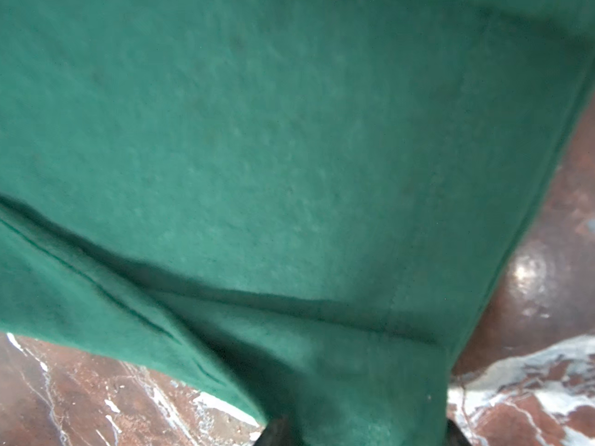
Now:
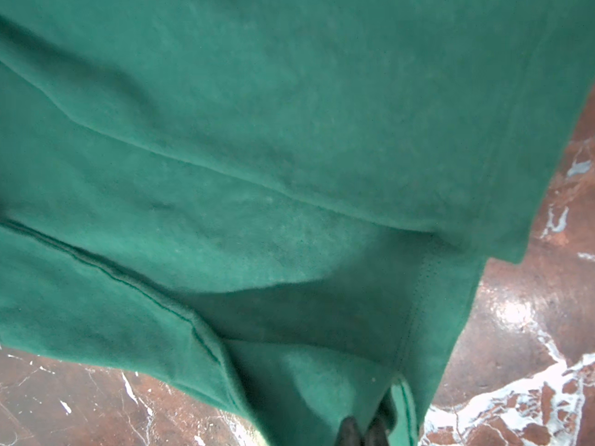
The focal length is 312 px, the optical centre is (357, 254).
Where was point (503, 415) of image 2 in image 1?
[539, 392]
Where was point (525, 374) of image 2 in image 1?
[588, 328]
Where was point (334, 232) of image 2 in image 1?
[251, 44]
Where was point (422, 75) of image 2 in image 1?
out of view
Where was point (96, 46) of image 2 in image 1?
out of view
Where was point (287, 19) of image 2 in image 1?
out of view
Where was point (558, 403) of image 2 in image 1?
out of view
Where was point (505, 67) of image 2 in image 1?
out of view
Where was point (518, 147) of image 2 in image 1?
out of view
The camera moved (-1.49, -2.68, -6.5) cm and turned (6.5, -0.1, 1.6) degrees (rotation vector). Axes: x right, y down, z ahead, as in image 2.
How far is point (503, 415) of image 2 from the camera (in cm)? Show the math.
In image 1: (539, 392)
Lens distortion: small, but non-square pixels can throw off triangulation
Depth by eye: about 16.0 cm
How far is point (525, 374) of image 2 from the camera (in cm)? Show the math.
In image 1: (588, 328)
Lens distortion: small, but non-square pixels can throw off triangulation
Depth by eye: about 15.0 cm
